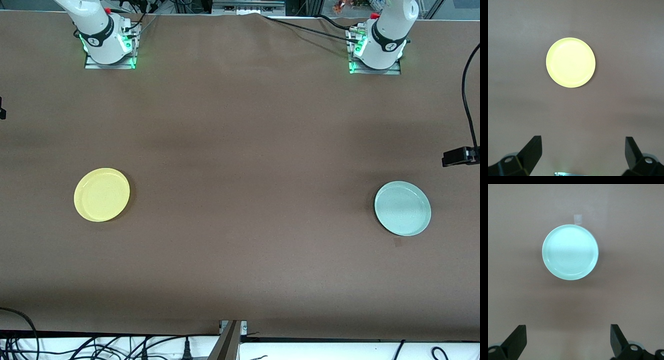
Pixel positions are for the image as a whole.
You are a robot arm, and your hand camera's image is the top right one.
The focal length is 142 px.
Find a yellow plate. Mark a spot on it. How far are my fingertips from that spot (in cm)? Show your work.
Where the fingertips would meet: pixel (585, 140), depth ≈ 16.4 cm
Yellow plate: pixel (571, 62), depth ≈ 53.9 cm
Forward = object depth − fingertip depth = 53.9 − 16.4 = 37.5 cm
Right of the fingertips ≈ -7.8 cm
Down from the fingertips ≈ -16.0 cm
Straight-line distance = √(forward² + right² + down²) = √(37.5² + (-7.8)² + (-16.0)²) = 41.5 cm
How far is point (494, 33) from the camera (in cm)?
52.5
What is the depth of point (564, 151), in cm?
62.5
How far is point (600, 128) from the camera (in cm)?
59.6
